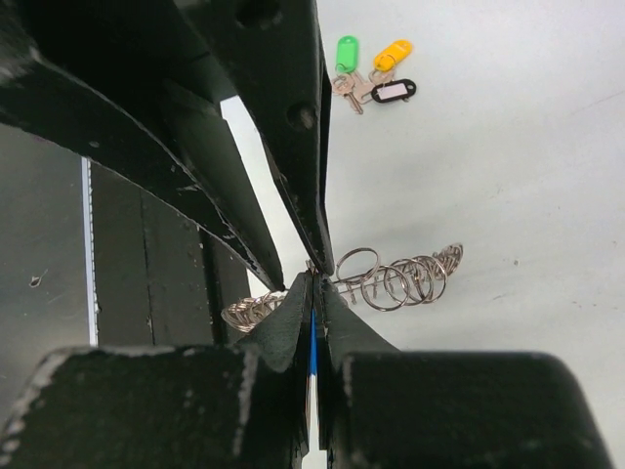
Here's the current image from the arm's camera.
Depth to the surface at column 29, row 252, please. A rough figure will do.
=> About 41 centimetres.
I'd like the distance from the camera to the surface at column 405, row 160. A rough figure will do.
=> Its depth is about 38 centimetres.
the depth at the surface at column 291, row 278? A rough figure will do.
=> Maybe 37 centimetres.
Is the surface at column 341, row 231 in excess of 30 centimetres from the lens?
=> yes
